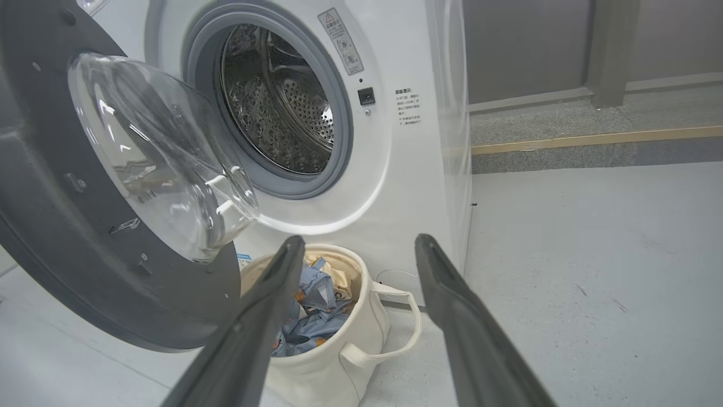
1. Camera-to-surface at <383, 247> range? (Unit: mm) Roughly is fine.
539 millimetres
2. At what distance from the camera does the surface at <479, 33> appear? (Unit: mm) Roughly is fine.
1058 millimetres
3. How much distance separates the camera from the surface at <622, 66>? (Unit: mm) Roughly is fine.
880 millimetres
